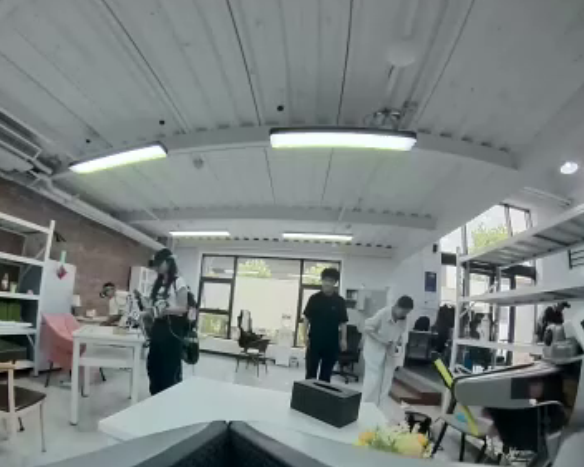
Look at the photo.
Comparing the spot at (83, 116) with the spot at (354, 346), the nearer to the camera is the spot at (83, 116).
